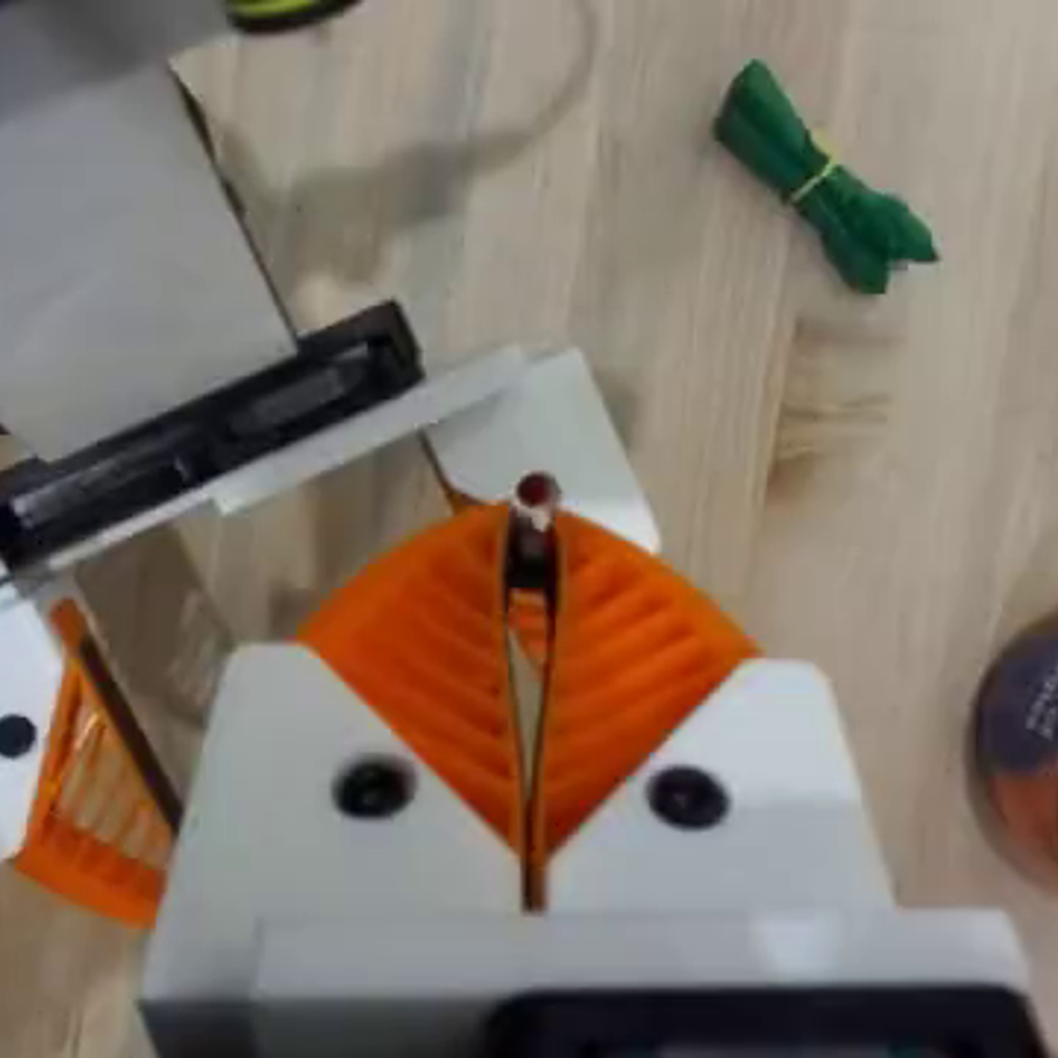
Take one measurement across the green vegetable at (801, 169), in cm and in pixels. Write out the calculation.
Actual span: about 9.4 cm
Edge pixels: (727, 95), (898, 266)
Apparent span = sqrt((898 - 727)^2 + (266 - 95)^2) = 242 px
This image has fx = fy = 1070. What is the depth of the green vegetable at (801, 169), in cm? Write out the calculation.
Depth = focal length * actual span / apparent span = 1070 * 9.4 / 242 = 41.6 cm
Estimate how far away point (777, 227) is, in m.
0.43
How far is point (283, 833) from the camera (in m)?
0.13
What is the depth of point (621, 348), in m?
0.43
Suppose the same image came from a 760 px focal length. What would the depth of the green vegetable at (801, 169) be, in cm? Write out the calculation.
Depth = focal length * actual span / apparent span = 760 * 9.4 / 242 = 29.5 cm
